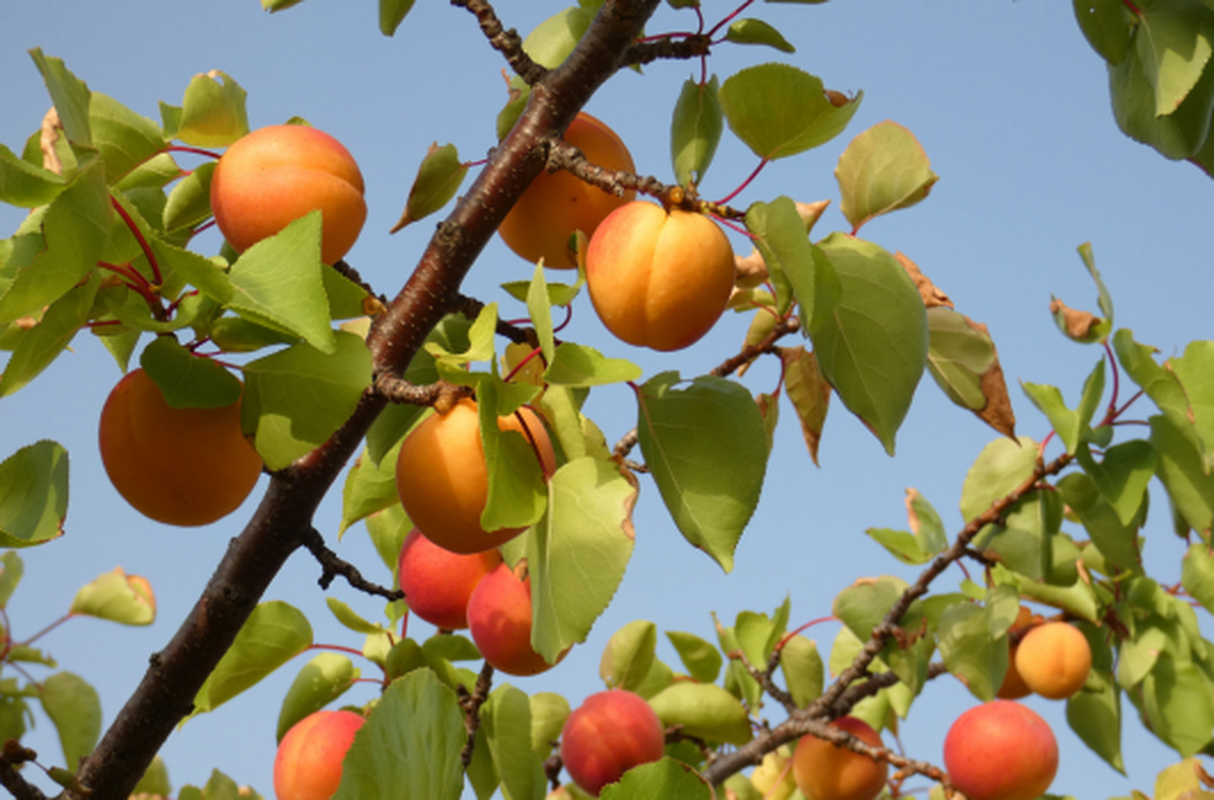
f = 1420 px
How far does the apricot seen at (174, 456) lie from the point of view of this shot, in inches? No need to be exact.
15 inches.
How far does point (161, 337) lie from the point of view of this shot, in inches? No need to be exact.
14 inches.
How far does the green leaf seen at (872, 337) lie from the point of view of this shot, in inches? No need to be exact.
16 inches.
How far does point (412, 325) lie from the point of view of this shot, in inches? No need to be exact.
17 inches.
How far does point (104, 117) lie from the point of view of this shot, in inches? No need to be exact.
16 inches.
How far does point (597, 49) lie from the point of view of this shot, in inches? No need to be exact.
17 inches.
